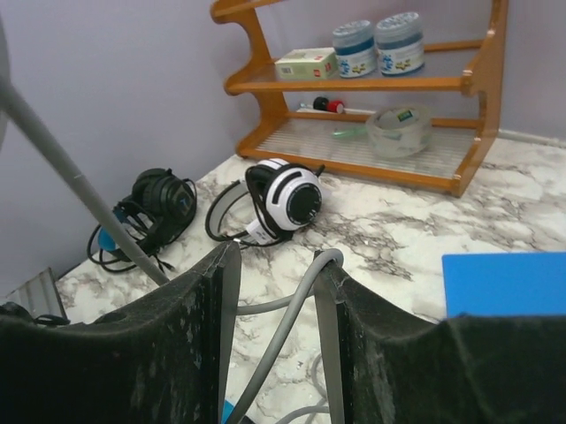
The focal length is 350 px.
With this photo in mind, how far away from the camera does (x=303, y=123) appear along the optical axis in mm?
830

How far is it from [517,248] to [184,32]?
0.734 meters

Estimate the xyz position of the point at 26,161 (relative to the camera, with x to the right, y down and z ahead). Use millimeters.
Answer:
(-485, -100, 639)

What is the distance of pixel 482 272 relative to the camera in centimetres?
40.3

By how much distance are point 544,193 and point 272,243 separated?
383 millimetres

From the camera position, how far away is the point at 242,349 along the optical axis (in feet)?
1.421

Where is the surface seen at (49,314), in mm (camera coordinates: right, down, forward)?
(-417, 177, 605)

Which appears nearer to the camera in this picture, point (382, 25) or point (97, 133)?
point (382, 25)

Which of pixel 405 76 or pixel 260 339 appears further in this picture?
pixel 405 76

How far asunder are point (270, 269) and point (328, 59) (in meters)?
0.366

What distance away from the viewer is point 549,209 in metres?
0.442

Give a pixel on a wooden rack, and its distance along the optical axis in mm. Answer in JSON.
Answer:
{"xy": [354, 163], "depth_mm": 632}

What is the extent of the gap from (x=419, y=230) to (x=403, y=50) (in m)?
0.256

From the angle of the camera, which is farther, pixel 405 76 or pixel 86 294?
pixel 86 294

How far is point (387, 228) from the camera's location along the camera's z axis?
508 mm

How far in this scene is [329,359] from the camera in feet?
0.327

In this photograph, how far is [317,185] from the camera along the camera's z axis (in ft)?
1.749

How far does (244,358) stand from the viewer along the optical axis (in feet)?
1.391
